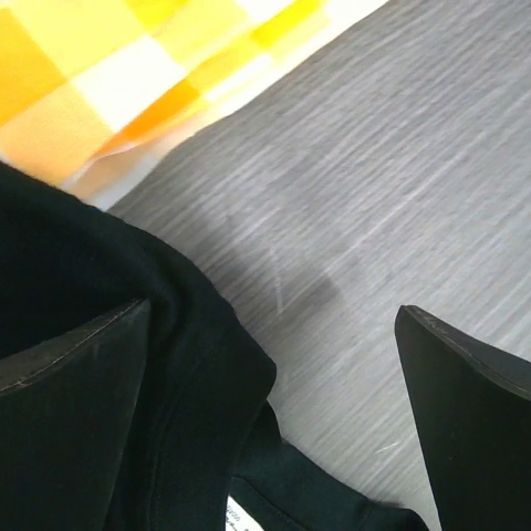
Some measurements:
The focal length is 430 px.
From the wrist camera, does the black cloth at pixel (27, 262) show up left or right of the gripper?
left
